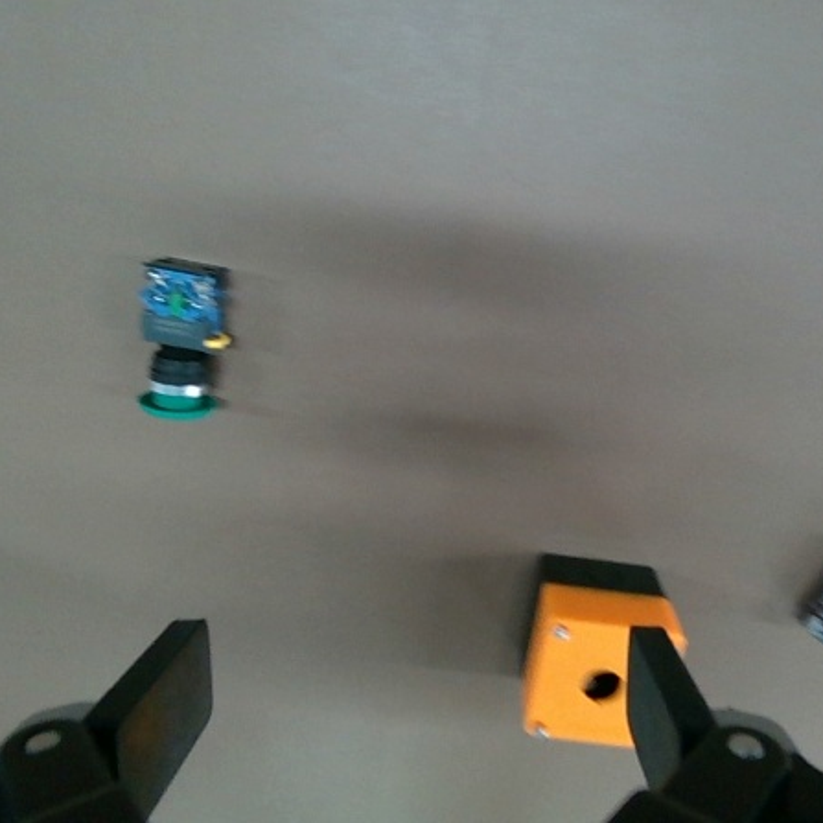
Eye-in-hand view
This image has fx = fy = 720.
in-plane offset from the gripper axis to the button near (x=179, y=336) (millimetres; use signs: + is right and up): -132, 61
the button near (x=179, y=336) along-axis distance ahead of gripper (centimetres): 19.7
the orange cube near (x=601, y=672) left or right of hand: right
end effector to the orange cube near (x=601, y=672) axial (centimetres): 20.8
